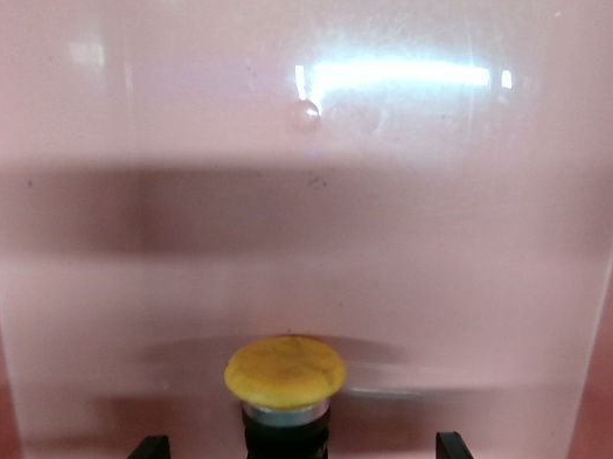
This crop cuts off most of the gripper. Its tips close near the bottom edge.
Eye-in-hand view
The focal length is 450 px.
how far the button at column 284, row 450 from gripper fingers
~1.0 inches

